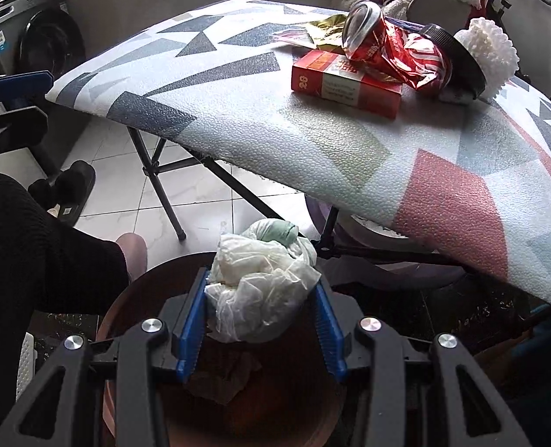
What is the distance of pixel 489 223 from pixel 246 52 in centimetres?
29.6

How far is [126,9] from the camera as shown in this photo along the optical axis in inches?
33.88

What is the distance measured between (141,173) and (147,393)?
946 millimetres

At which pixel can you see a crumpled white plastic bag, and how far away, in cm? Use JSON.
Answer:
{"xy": [260, 278], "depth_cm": 10.5}

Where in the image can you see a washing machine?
(29, 39)

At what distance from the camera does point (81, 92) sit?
248 mm

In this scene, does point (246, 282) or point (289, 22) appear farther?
point (289, 22)

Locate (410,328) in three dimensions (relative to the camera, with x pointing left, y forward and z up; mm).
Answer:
(-330, 559, -259)

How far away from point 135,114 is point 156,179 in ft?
1.108

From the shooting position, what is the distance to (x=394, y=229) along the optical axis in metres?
0.142

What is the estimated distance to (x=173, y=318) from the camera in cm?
8.5

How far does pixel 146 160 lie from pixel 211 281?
454mm

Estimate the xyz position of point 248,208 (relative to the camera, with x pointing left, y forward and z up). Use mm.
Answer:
(78, 766, 44)

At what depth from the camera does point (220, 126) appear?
18.0cm

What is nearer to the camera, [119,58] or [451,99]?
[451,99]

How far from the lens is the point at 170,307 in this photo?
91 mm

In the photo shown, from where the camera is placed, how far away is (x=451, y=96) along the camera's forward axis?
0.642 ft

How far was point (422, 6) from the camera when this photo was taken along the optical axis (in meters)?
0.559

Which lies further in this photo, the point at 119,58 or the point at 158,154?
the point at 158,154
